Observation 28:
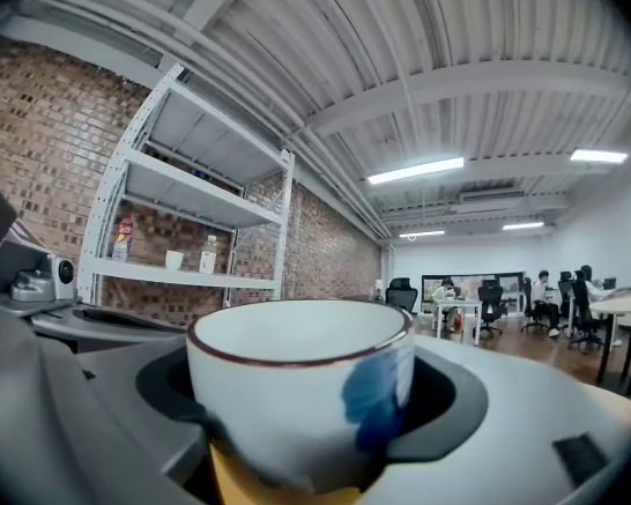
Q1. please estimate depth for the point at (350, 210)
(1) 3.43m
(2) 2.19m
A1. 1

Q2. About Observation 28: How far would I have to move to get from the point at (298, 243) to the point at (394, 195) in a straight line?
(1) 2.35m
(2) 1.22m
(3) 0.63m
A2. 1

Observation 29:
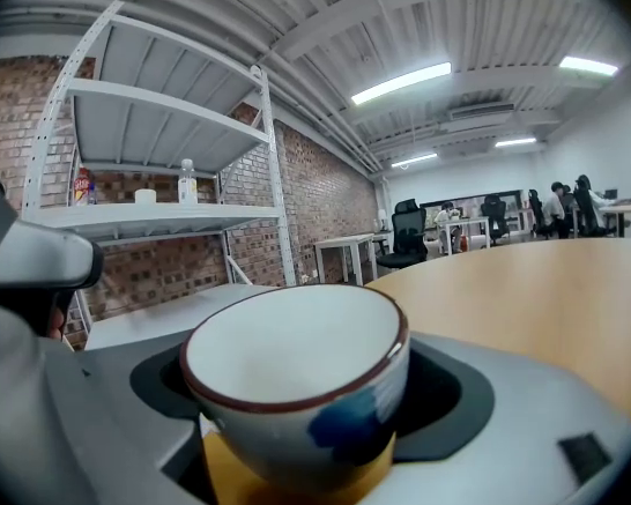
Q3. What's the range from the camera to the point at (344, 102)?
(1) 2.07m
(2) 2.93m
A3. 1

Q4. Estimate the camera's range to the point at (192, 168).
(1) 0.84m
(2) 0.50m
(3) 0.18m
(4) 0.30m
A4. 2

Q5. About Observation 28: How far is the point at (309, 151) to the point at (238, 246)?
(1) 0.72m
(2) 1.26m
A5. 2

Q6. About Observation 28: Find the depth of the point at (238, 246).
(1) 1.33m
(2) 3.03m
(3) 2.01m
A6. 1

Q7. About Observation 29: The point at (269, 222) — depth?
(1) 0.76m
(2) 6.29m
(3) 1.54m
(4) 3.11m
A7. 3

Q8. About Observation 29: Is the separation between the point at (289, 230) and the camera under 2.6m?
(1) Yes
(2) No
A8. 1

